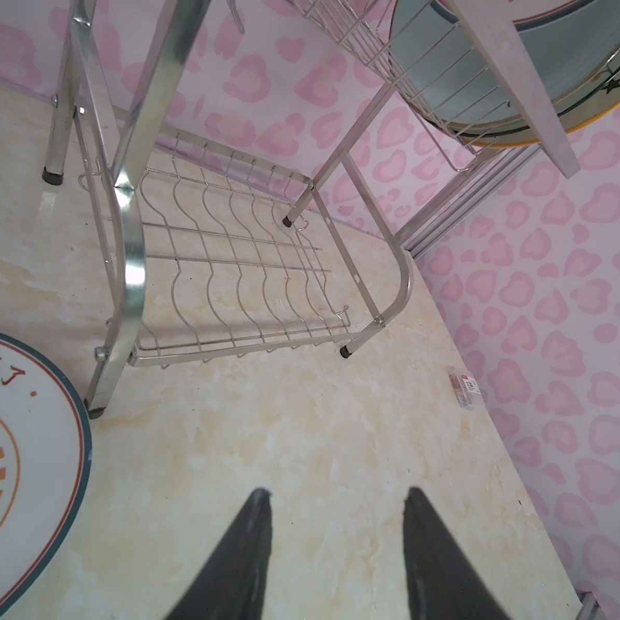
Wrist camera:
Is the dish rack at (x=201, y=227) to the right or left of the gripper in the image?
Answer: left
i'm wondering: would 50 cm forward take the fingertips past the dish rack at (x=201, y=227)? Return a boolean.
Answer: true
